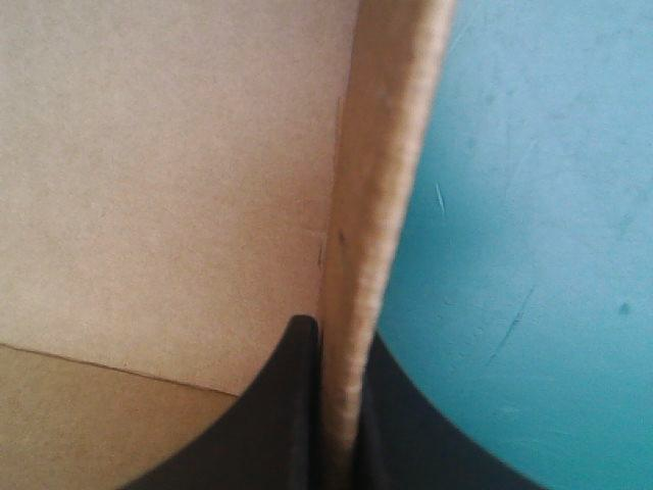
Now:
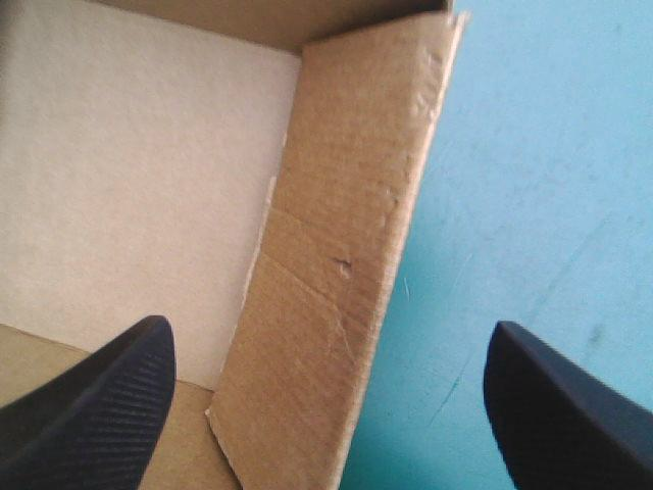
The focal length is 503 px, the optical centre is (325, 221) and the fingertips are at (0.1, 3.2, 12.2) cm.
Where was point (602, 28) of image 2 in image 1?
out of view
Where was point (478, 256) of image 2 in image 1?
[543, 144]
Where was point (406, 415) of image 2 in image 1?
[449, 364]
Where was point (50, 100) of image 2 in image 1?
out of view
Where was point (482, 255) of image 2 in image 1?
[549, 142]
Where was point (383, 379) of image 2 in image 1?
[413, 320]
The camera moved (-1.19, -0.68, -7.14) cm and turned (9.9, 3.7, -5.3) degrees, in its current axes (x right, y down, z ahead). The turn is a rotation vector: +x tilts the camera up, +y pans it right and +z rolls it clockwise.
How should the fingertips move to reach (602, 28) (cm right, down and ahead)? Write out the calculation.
Same point in image 1: out of view, so can't triangulate
Depth ≈ 23.2 cm
Right of the camera ≈ 12.6 cm
Down from the camera ≈ -8.8 cm
Offset = (right, down, depth) - fingertips = (12.6, -8.8, 23.2) - (0.1, 3.2, 12.2) = (12.5, -12.0, 11.0) cm
Would the fingertips close on that exact spot? no
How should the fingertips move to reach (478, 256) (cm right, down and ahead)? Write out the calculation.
Same point in image 1: (543, 144)
Lens distortion: small
With the camera's turn undone = (543, 144) rotated by (-9.9, -3.7, 5.3) degrees = (506, 251)
Shift in x = 506 - 478 = 28 px
Pixels from centre = 506 - 325 = 181 px
Depth = (focal length * move right - pixels from centre * move ahead) / shift = (503 * (-1.19) - 181 * (-7.14)) / 28 = (-598.57 - (-1292.34)) / 28 = 693.77 / 28 = 24.8 cm
Right of the camera = (x - centre x) * depth / focal length = (478 - 325) * 24.8 / 503 = 7.5 cm
Down from the camera = (y - centre y) * depth / focal length = (256 - 221) * 24.8 / 503 = 1.7 cm
Offset = (right, down, depth) - fingertips = (7.5, 1.7, 24.8) - (0.1, 3.2, 12.2) = (7.4, -1.5, 12.6) cm
Would the fingertips close on that exact spot? no
